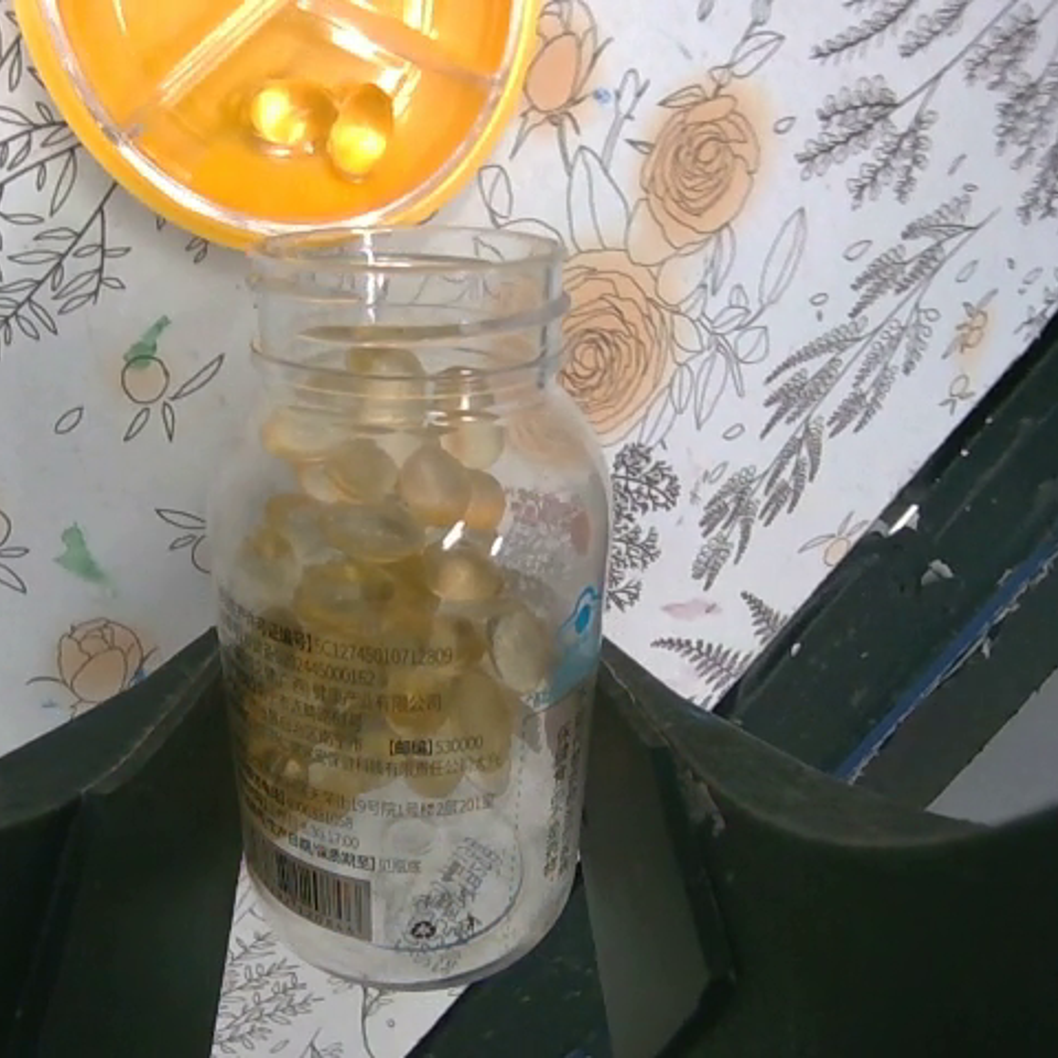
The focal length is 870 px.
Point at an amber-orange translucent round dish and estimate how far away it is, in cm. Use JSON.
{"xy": [254, 120], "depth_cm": 12.8}
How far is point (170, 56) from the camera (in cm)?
12.2
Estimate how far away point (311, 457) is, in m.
0.10
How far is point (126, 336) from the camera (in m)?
0.14
